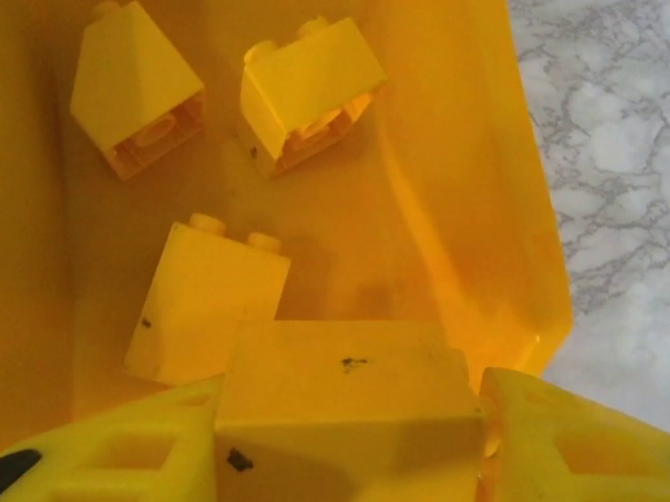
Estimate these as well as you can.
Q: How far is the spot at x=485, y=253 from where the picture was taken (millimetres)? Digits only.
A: 121
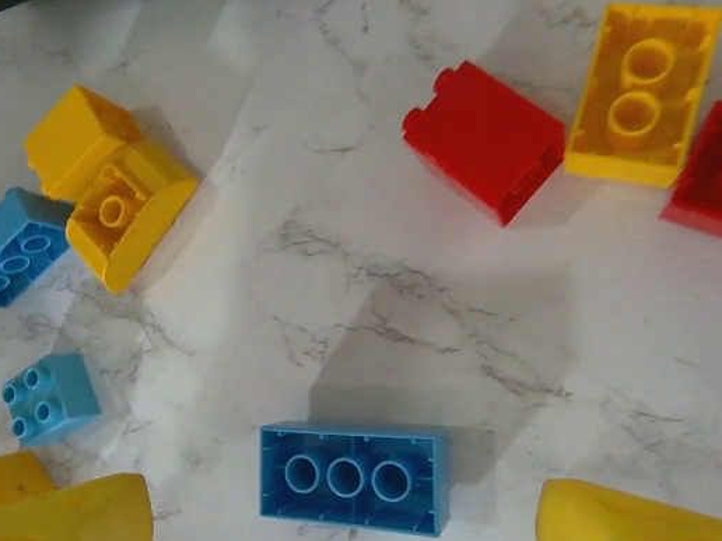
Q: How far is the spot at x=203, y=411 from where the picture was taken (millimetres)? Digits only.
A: 228
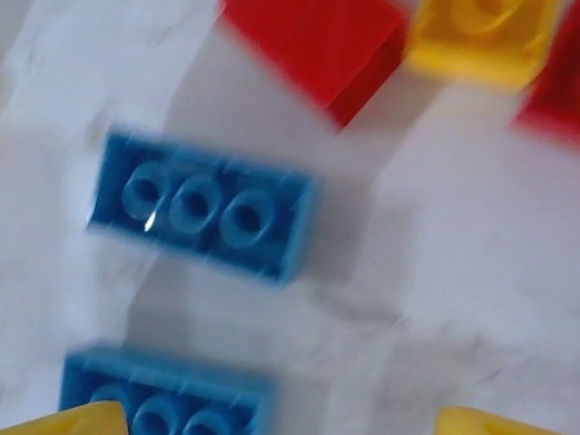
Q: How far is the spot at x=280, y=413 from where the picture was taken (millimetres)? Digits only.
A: 159
